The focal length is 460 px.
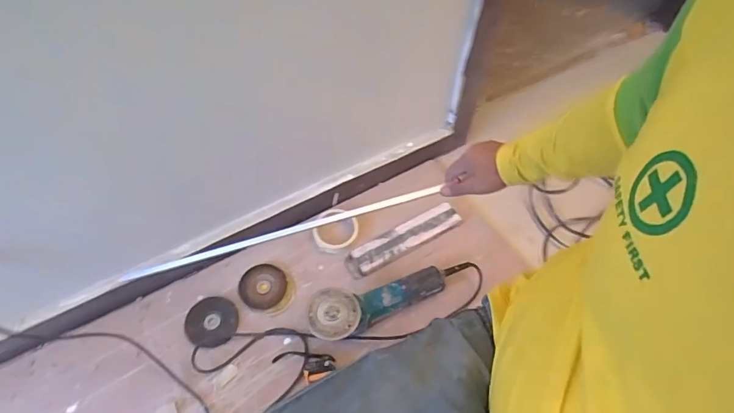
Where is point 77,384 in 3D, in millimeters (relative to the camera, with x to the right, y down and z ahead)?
(-526, 323, 830)

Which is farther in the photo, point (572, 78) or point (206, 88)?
point (572, 78)

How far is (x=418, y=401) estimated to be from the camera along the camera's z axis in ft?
1.230

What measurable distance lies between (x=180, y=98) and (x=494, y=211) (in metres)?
0.707

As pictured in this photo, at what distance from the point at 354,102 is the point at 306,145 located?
5.99 inches

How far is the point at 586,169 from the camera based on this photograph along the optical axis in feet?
1.843

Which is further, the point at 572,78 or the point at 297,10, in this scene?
the point at 572,78

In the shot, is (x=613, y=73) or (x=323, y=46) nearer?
(x=323, y=46)

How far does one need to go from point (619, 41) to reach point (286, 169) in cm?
104.9

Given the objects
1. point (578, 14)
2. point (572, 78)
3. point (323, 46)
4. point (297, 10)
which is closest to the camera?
point (297, 10)

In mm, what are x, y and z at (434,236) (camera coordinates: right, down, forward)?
(146, 65, 982)

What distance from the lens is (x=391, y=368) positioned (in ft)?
1.324

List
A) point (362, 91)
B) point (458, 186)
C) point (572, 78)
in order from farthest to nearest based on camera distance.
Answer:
point (572, 78), point (362, 91), point (458, 186)

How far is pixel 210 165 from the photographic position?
1.022 metres

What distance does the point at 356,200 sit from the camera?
1.041 m

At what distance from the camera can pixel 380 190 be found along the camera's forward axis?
3.457 feet

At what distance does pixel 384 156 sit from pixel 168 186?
1.583 feet

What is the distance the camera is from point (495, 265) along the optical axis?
975mm

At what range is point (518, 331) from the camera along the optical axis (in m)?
0.384

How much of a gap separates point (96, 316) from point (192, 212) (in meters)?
0.291

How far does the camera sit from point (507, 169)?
0.645m

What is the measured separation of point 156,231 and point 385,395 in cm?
83.4

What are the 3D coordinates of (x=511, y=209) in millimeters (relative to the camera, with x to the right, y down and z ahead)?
(322, 6, 1018)
